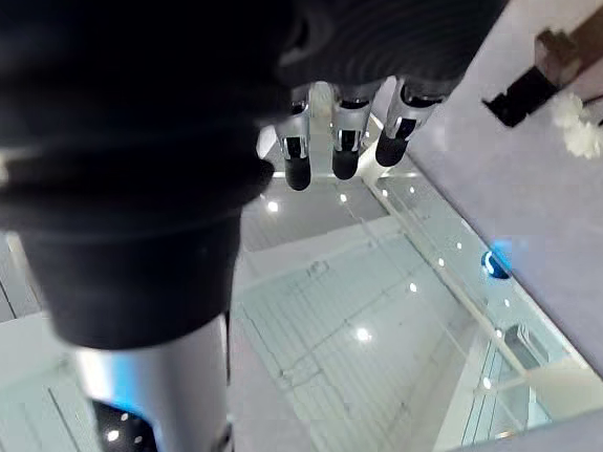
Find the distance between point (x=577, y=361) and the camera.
It's about 54.1 centimetres away.
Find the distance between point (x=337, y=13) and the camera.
The camera is 6.5 centimetres from point (x=337, y=13).
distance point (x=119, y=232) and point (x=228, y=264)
Straight line: 2.3 centimetres.
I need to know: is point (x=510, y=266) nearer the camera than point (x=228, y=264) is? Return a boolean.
false
